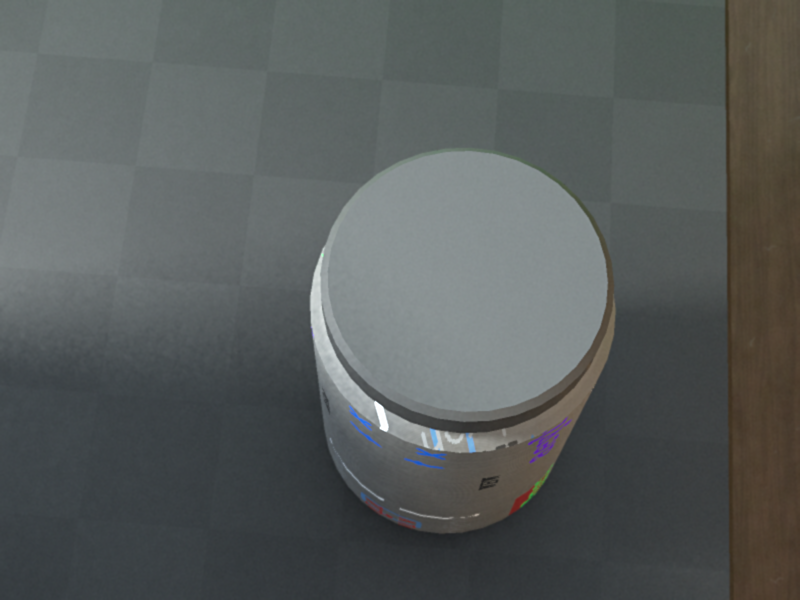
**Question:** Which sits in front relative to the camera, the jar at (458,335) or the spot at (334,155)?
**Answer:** jar at (458,335)

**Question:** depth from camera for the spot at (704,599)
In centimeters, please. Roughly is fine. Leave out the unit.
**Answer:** 46

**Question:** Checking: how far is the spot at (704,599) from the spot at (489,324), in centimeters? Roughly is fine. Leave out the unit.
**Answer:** 16

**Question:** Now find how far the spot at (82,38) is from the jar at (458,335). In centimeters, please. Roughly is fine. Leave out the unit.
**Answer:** 25

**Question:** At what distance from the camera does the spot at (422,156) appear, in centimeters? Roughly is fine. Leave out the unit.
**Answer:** 36

